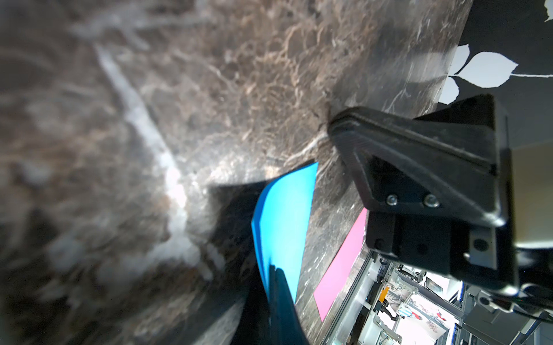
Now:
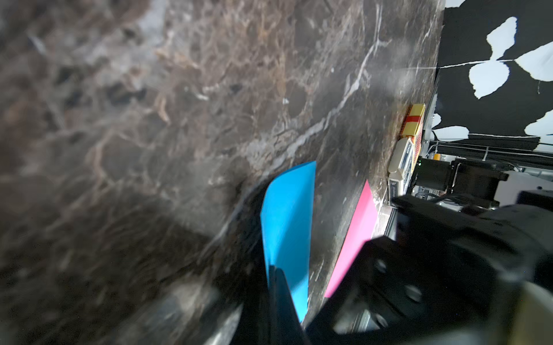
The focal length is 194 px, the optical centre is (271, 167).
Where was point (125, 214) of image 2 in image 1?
[279, 85]
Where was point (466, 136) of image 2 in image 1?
hidden
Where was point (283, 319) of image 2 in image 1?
on the gripper
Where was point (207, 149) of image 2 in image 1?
[321, 80]
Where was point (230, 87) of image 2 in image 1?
[344, 49]
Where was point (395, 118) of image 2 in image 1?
hidden
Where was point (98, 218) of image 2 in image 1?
[271, 75]
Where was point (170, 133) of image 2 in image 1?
[314, 52]
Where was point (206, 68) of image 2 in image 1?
[341, 26]
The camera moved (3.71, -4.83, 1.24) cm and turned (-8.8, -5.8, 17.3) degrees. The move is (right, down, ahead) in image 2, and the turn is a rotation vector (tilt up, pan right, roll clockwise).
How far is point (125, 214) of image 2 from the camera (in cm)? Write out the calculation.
In image 1: (279, 85)
Lens distortion: small
With the camera's turn undone = (279, 85) rotated by (8.8, 5.8, -17.3) degrees = (268, 46)
Disparity in y = 46 − 214 = -168 px
Pixels from centre = 46 − 167 = -121 px
Depth = (focal length × move down − pixels from centre × move ahead) / disparity = (194 × (-4.83) − (-121) × 1.24) / (-168) = (-937.02 − (-150.04)) / (-168) = -786.98 / (-168) = 4.7 cm
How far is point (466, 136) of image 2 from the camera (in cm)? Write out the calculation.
In image 1: hidden, so can't triangulate
Depth ≈ 66.3 cm
